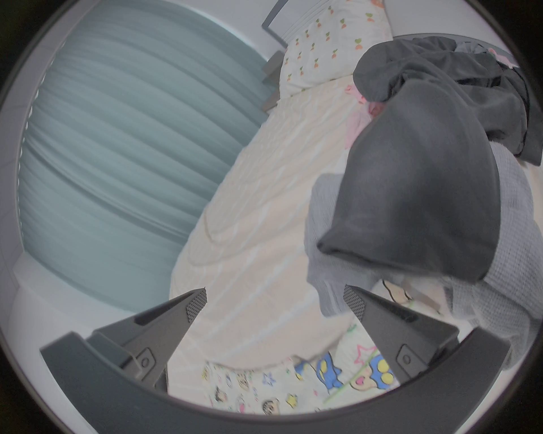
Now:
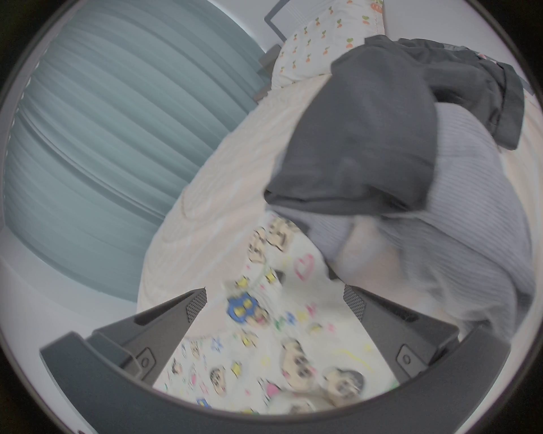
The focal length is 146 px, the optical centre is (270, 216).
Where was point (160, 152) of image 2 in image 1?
[177, 173]
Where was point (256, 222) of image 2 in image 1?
[296, 254]
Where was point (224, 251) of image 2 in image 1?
[263, 283]
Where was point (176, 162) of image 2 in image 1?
[193, 181]
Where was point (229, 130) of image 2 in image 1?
[242, 144]
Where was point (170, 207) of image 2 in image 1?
[192, 227]
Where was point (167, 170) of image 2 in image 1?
[185, 190]
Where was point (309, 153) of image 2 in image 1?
[380, 216]
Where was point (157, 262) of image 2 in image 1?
[186, 284]
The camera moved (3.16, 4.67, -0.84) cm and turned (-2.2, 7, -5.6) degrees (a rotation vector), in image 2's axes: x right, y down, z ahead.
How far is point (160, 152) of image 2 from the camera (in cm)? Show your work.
In image 1: (177, 173)
Lens distortion: too large to triangulate
Depth ~ 92.3 cm
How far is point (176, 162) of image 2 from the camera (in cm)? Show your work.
In image 1: (193, 181)
Lens distortion: too large to triangulate
Depth ~ 102.0 cm
